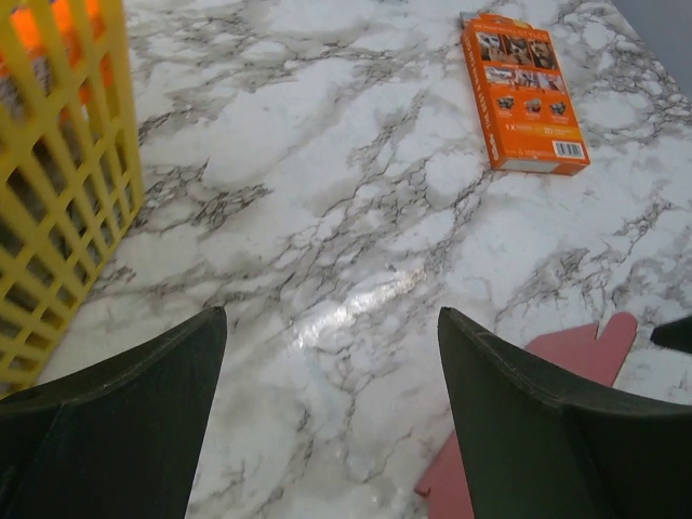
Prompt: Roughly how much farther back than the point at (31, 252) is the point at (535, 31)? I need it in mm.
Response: 283 mm

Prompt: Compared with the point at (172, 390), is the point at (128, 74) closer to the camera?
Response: no

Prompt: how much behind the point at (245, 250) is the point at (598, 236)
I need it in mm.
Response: 93 mm

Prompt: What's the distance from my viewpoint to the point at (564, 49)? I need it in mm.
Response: 509 mm

